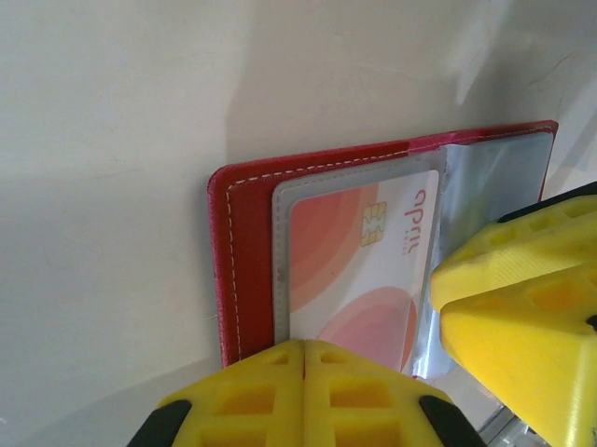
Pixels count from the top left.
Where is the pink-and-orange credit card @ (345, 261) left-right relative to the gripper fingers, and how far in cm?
Right by 1.1 centimetres.
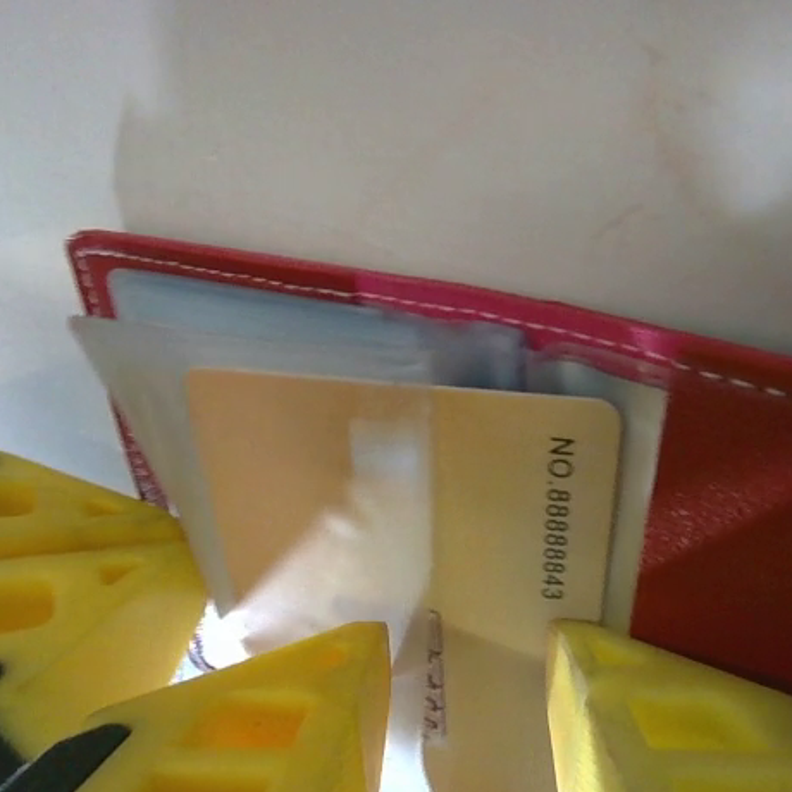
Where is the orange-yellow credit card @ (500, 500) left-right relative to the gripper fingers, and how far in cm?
Right by 0.3 centimetres.
